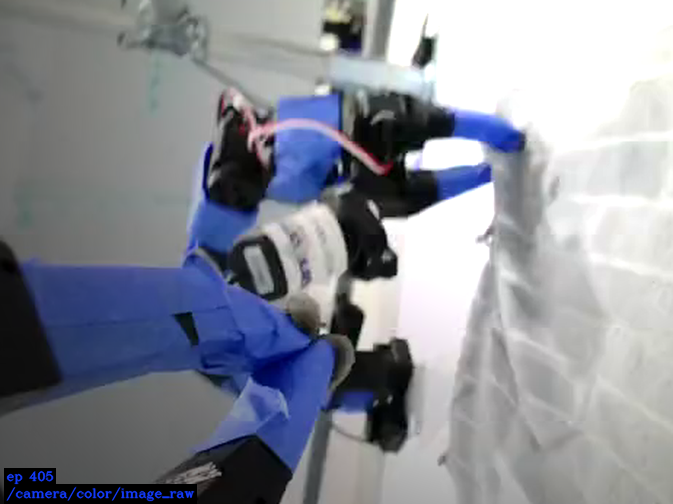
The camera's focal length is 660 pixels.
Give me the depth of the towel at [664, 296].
About 211 millimetres.
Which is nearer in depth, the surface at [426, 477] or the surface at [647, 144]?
The surface at [647, 144].
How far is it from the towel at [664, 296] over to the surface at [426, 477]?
About 279 millimetres.
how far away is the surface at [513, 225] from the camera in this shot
About 338 millimetres.
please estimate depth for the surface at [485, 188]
About 384 millimetres.
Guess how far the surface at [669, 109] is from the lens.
About 219 millimetres.
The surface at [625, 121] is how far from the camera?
About 245 millimetres.
